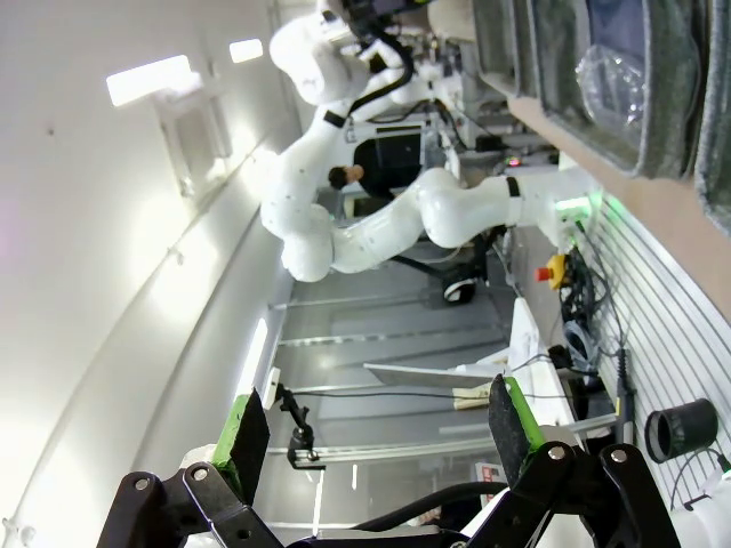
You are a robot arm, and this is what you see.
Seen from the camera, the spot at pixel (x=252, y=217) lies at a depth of 3.80 metres.
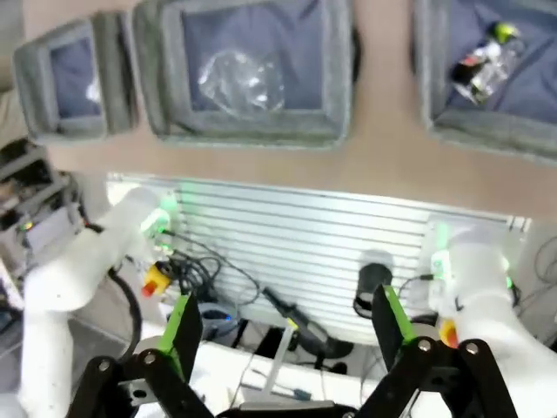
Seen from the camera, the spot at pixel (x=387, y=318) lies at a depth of 0.12 metres.
